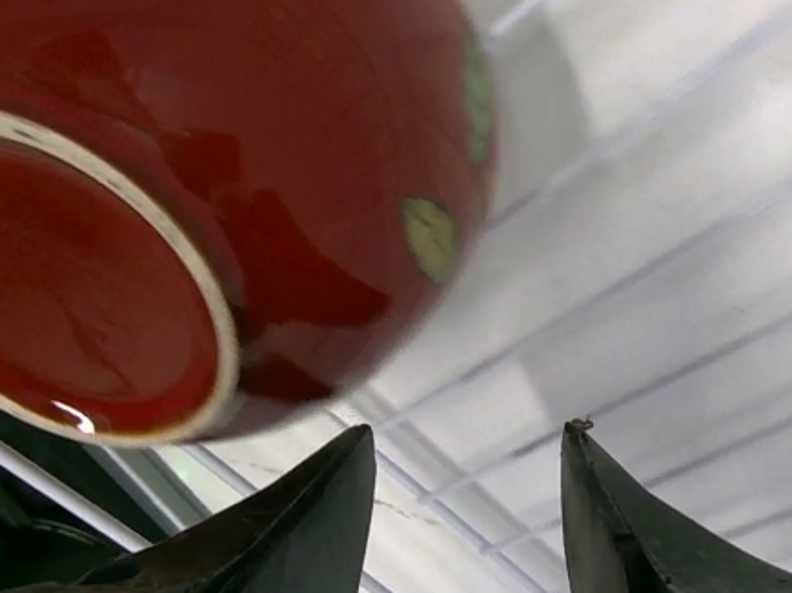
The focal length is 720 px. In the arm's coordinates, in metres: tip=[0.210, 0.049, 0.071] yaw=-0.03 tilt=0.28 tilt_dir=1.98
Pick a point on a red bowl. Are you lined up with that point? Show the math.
Red bowl: at (193, 148)
Spot straight below the gripper: (499, 294)
Offset right in the image ≈ -0.029 m
Offset up in the image ≈ 0.070 m
Image right, in the arm's axes = (cos(yaw), sin(yaw)) = (cos(-0.03), sin(-0.03)) = (1.000, -0.030)
Image up, in the arm's axes = (-sin(yaw), cos(yaw)) = (0.030, 1.000)
Move = offset right × image right + offset up × image up = -0.029 × (1.000, -0.030) + 0.070 × (0.030, 1.000) = (-0.027, 0.071) m
Target = tip + move = (0.210, 0.049) + (-0.027, 0.071) = (0.183, 0.120) m
Distance to move = √((-0.027)² + 0.071²) = 0.076 m
Lined up (within 0.02 m)? 0.076 ≥ 0.02, so no
